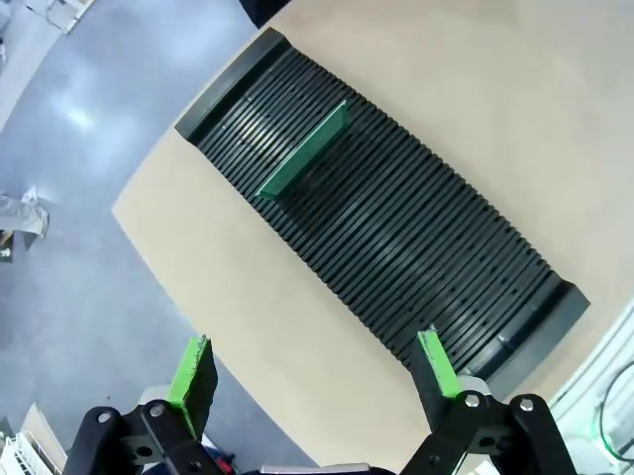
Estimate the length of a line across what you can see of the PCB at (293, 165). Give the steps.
True size ≈ 12.2 cm
Edges: (263, 198), (346, 110)
Size in the image = √((346 − 263)² + (198 − 110)²) = 121 px
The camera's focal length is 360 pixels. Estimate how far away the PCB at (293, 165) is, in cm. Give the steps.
Depth = focal length × true size / size in the image = 360 × 12.2 / 121 = 36.3 cm
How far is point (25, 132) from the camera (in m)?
2.122
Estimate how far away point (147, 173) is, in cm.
47.9
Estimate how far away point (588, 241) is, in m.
0.319
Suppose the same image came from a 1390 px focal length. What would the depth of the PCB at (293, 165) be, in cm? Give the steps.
Depth = focal length × true size / size in the image = 1390 × 12.2 / 121 = 140.1 cm
